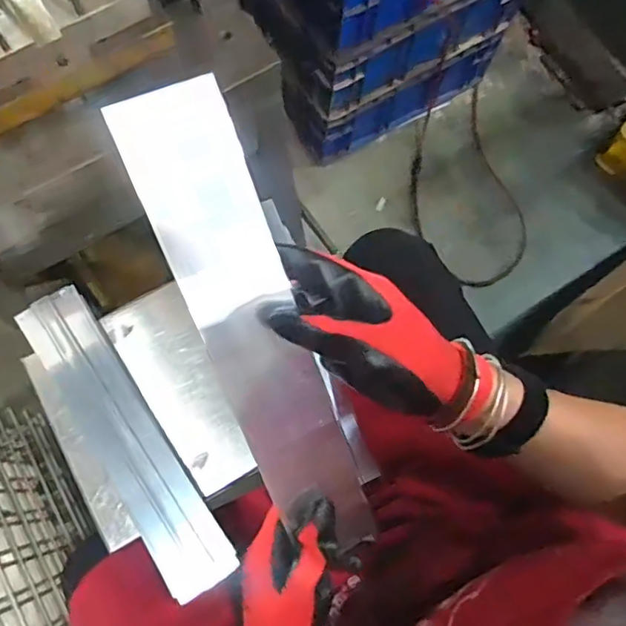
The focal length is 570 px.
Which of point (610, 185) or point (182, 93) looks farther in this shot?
point (610, 185)

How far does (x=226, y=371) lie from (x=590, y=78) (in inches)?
54.20

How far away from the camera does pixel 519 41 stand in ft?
4.383

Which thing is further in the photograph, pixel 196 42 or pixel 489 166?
pixel 489 166

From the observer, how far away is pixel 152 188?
0.304 metres

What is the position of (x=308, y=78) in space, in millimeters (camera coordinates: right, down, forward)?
(-8, -459, 1106)

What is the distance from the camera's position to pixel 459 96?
52.65 inches

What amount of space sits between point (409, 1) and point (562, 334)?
0.598 meters

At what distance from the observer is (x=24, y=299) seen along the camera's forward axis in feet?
2.271

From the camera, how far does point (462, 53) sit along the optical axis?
47.10 inches

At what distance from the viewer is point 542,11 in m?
1.357

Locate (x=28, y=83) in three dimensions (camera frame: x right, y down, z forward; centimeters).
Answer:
(-24.9, -20.1, 49.4)

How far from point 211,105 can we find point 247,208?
5.8cm

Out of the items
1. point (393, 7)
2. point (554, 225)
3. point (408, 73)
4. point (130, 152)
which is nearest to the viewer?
point (130, 152)

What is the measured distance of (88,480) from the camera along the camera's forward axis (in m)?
0.577

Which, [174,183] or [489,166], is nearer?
[174,183]

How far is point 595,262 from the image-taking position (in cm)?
127.3

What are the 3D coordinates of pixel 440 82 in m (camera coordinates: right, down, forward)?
(0.279, -0.506, 1.242)

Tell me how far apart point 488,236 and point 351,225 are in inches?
11.63

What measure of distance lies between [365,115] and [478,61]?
31.4cm

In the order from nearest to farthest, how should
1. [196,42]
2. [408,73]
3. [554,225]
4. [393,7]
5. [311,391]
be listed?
[311,391], [196,42], [393,7], [408,73], [554,225]

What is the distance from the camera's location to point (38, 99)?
506 mm

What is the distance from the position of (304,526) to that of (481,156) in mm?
1063
